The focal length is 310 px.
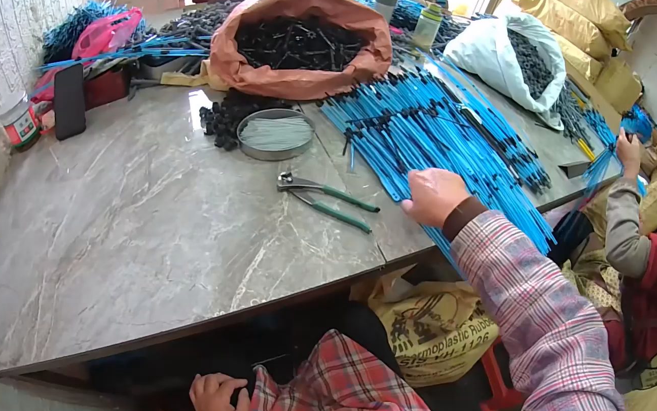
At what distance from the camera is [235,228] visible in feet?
1.388

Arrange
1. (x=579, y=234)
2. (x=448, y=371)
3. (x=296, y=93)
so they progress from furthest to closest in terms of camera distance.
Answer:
(x=579, y=234) > (x=448, y=371) > (x=296, y=93)

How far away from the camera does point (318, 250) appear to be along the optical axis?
427 millimetres

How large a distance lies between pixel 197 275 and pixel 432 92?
56.7 cm

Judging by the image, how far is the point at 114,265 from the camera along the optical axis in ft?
1.153

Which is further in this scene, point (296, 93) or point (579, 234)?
point (579, 234)

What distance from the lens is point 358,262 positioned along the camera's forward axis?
425 mm

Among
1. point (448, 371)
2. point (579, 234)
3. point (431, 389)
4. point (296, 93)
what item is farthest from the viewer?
point (431, 389)

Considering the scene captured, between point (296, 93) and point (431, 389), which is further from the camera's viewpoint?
point (431, 389)

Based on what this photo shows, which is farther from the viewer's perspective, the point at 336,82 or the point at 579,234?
the point at 579,234

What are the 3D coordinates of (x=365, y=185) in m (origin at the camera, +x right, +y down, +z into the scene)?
(0.060, -0.033, 0.515)

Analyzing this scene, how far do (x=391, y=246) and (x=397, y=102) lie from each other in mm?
309

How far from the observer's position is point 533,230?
0.487m

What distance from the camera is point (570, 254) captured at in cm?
86.1

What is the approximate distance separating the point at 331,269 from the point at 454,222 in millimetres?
174

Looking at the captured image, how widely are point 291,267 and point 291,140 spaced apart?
0.225 metres

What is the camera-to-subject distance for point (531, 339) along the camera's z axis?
25.7 centimetres

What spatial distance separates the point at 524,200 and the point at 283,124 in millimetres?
478

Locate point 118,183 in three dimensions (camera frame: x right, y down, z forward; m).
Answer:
(-0.352, -0.048, 0.436)

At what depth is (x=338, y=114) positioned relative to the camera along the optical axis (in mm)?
597

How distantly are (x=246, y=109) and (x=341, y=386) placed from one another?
0.532 meters

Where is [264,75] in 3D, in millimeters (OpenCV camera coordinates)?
(-122, -253, 556)

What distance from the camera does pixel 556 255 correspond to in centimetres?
85.3
